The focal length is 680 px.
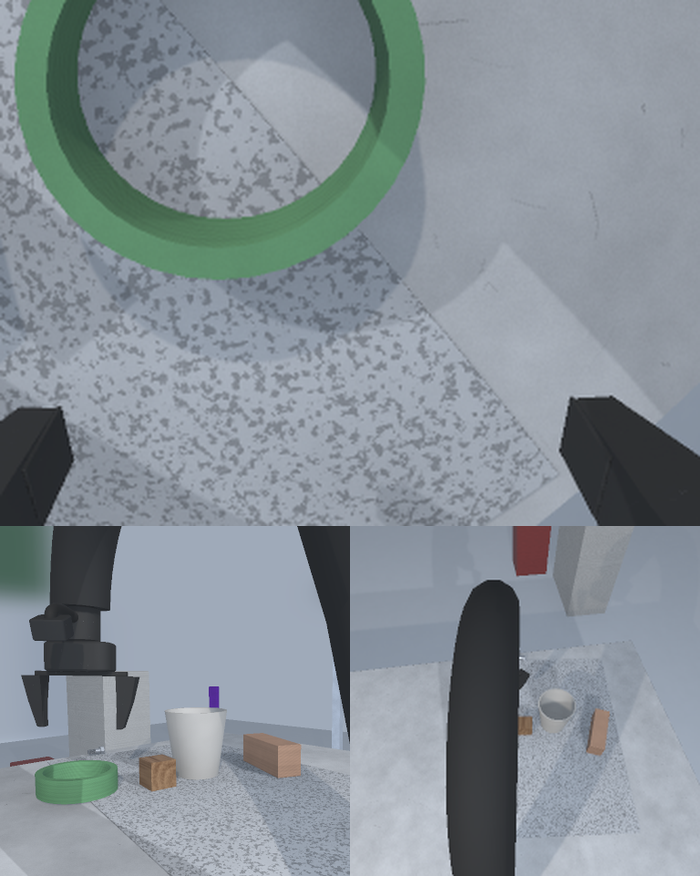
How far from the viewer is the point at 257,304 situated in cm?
18.4

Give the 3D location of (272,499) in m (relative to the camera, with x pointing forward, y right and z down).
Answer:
(0.208, -0.025, 0.076)

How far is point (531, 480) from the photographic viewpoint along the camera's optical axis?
216 millimetres

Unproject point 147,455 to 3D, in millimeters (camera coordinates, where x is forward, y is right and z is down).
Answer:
(198, -63, 60)

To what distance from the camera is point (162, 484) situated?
7.99 inches

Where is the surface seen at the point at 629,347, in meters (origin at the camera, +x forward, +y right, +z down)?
(0.203, 0.090, 0.027)

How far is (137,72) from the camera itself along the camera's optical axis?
16.0cm

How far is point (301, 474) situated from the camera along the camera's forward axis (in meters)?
0.21

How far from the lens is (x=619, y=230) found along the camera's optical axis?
188 millimetres

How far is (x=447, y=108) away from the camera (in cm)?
17.2

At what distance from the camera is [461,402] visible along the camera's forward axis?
20.2 centimetres

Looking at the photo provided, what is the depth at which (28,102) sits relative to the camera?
0.14 metres
